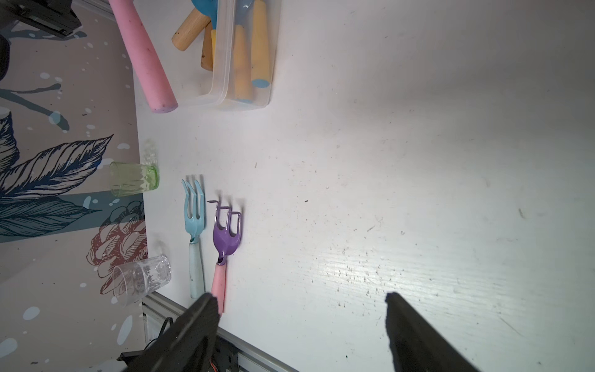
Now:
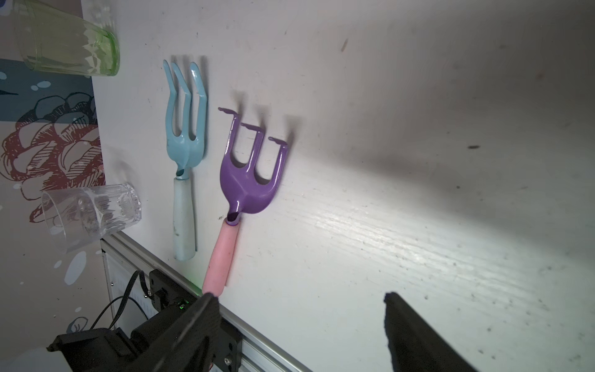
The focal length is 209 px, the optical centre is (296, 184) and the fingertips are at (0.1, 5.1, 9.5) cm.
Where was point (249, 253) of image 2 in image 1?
[233, 283]
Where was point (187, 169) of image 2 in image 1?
[196, 236]
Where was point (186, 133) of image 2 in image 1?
[194, 215]
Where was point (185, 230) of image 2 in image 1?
[196, 276]
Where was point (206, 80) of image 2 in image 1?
[203, 186]
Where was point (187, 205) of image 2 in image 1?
[197, 259]
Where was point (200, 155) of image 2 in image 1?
[202, 227]
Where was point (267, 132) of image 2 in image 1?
[232, 209]
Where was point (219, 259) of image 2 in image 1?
[216, 290]
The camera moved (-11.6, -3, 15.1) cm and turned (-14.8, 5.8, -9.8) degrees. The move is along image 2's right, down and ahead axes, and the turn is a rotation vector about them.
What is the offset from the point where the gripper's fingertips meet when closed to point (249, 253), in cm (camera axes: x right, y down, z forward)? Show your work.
Match in image 1: (233, 283)
Lens distortion: small
Corrected for the turn = (233, 283) rotated by (14.8, -5.8, 9.8) degrees = (204, 213)
Parallax in x = 204 - 249 = -45 px
Pixels from centre = 204 - 296 = -92 px
Depth = (focal length * move right - pixels from centre * move ahead) / parallax = (209 * (-11.6) - (-92) * 15.1) / (-45) = (-2424.4 - (-1389.2)) / (-45) = -1035.2 / (-45) = 23.0 cm
Right of the camera ~ -5.1 cm
Down from the camera ~ 7.0 cm
From the fingertips = (right, down, depth) - fingertips = (-5.1, 7.0, 23.0) - (0.1, 5.1, 9.5) = (-5.2, 1.9, 13.5) cm
Between the fingers? no
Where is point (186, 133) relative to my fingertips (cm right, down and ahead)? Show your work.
Match in image 1: (194, 215)
Lens distortion: small
Corrected for the turn = (194, 215) rotated by (14.8, -5.8, 9.8) degrees = (166, 140)
Parallax in x = 166 - 186 = -20 px
Pixels from centre = 166 - 296 = -130 px
Depth = (focal length * move right - pixels from centre * move ahead) / parallax = (209 * (-11.6) - (-130) * 15.1) / (-20) = (-2424.4 - (-1963)) / (-20) = -461.4 / (-20) = 23.1 cm
Right of the camera ~ -12.3 cm
Down from the camera ~ -5.3 cm
From the fingertips = (right, down, depth) - fingertips = (-12.3, -5.3, 23.1) - (0.1, 5.1, 9.5) = (-12.4, -10.4, 13.6) cm
Between the fingers? no
